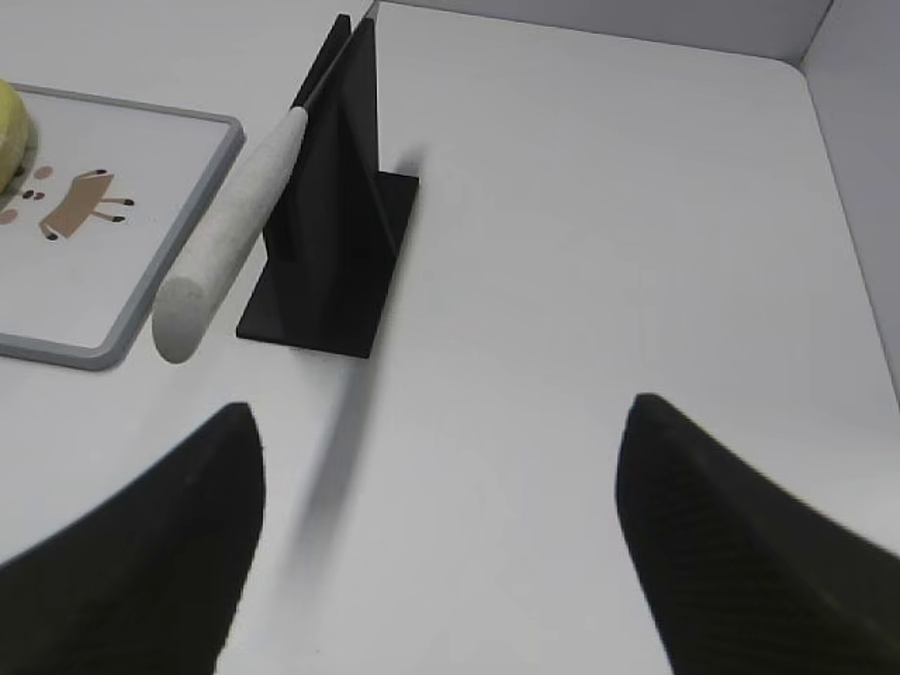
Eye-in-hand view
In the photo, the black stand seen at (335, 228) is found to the left of the gripper.
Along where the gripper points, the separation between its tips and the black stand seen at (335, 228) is 28 cm.
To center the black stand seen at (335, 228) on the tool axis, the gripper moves 6 cm left and 5 cm down.
